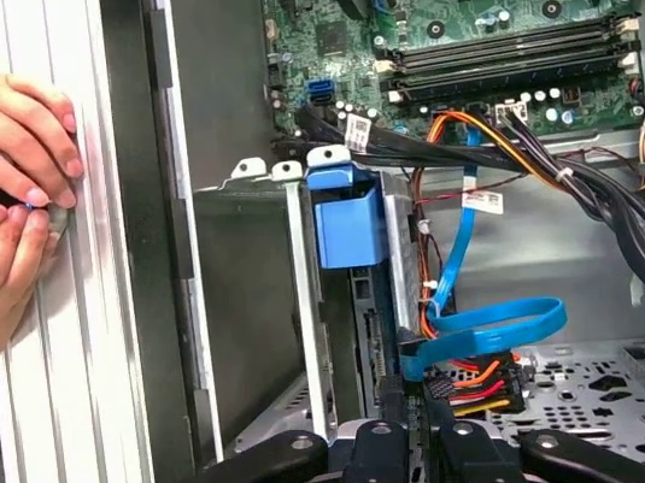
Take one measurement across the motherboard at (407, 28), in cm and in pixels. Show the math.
Physical size ≈ 24.2 cm
Edges: (265, 28), (637, 28)
Size in pixels = 637 - 265 = 372 px
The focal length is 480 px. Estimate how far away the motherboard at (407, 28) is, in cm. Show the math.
Distance = focal length * physical size / size in pixels = 480 * 24.2 / 372 = 31.2 cm
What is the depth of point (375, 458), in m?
0.10
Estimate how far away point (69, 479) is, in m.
0.40
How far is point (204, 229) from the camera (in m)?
0.24
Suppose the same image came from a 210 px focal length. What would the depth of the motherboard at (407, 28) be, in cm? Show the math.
Distance = focal length * physical size / size in pixels = 210 * 24.2 / 372 = 13.7 cm
